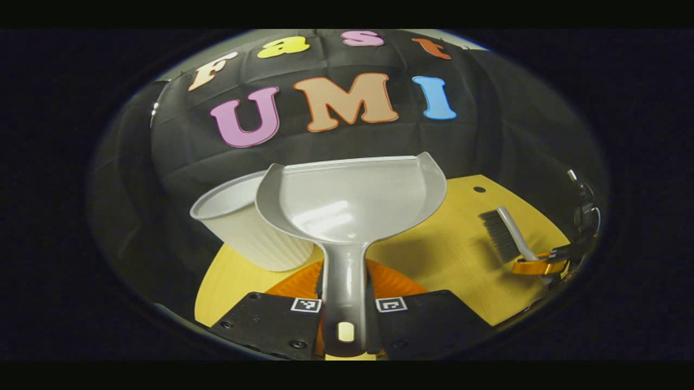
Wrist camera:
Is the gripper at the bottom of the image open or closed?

The gripper appears to be closed around the handle of an object.

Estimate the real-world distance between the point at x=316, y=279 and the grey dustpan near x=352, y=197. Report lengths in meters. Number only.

0.101

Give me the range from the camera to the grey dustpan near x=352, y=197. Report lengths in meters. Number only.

0.177

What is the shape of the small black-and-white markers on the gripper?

The markers are square.

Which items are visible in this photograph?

The photograph shows a dustpan, a white bin, a brush held by an orange and black gripper, a yellow table, a dark backdrop with colourful letters, and the gripper in the foreground.

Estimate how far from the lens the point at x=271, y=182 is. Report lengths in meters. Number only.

0.182

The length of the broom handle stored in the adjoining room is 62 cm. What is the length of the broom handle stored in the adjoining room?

The broom handle stored in the adjoining room is 62 cm long.

